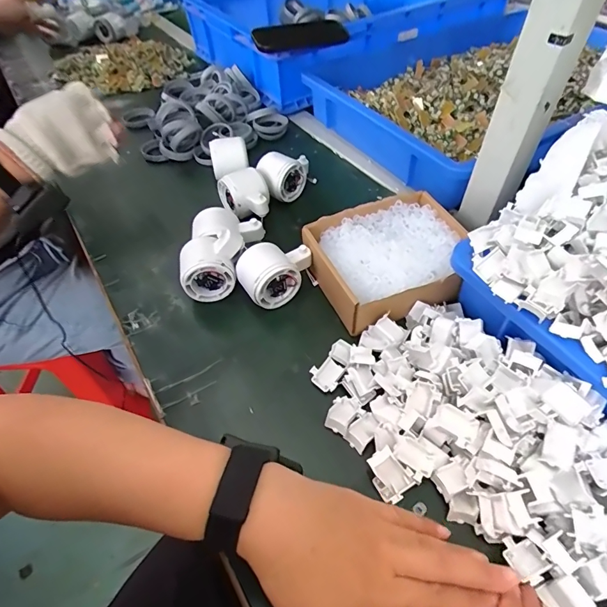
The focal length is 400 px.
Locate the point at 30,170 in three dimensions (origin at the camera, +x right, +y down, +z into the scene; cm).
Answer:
(-31.2, -15.2, 45.4)

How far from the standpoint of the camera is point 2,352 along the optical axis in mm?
649

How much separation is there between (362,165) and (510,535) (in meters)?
0.524

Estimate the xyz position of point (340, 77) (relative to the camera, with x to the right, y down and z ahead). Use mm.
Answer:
(71, -435, 766)

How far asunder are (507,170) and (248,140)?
1.366ft

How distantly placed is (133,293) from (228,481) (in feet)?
0.921

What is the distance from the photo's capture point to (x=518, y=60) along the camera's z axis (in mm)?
356

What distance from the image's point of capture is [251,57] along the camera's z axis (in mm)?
761

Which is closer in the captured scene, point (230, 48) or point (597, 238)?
point (597, 238)

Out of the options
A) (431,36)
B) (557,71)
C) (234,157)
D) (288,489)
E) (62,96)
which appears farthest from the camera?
(431,36)

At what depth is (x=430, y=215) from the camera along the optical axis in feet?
1.555

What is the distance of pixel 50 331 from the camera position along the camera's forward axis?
2.147 ft

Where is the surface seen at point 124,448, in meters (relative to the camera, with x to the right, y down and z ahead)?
(-0.115, 0.093, 0.255)

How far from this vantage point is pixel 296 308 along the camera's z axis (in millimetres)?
452

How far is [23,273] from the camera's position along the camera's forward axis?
0.619 m

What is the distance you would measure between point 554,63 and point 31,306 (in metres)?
0.742

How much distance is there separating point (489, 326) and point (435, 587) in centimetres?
21.6

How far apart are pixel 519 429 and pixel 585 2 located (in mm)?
330

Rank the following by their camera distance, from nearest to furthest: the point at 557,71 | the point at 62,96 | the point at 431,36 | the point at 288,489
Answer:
the point at 288,489, the point at 557,71, the point at 62,96, the point at 431,36

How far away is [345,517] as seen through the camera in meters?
0.260

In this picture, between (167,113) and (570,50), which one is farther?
(167,113)

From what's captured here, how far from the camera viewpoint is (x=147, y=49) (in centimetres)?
87.9
